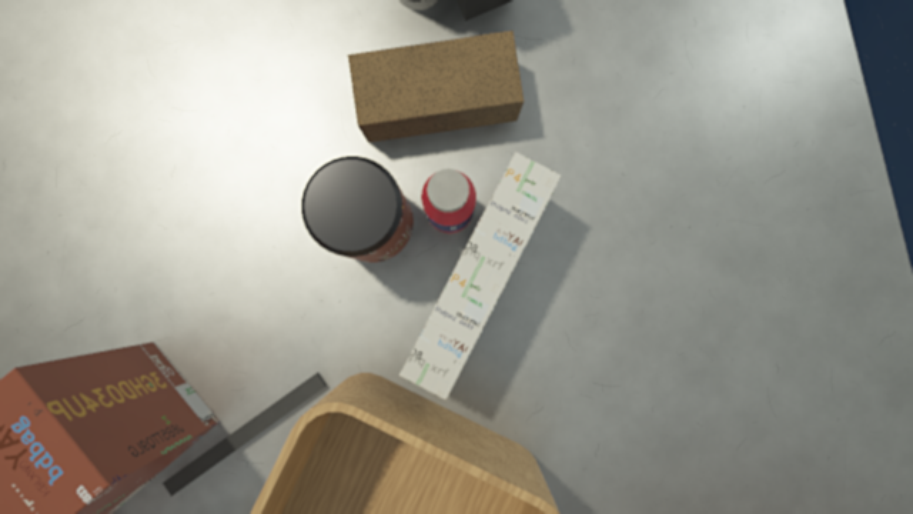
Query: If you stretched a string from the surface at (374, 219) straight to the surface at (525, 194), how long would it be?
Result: 115 mm
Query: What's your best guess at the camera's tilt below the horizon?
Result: 87 degrees
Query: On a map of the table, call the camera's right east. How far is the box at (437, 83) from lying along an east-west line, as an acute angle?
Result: 8 degrees
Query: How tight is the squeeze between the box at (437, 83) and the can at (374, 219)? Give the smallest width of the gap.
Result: 37 mm
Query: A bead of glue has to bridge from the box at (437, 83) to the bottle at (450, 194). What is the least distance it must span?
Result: 50 mm
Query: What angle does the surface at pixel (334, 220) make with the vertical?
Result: 90 degrees
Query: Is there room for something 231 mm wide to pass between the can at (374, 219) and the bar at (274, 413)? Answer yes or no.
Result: no
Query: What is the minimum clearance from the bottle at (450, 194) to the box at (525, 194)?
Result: 9 mm
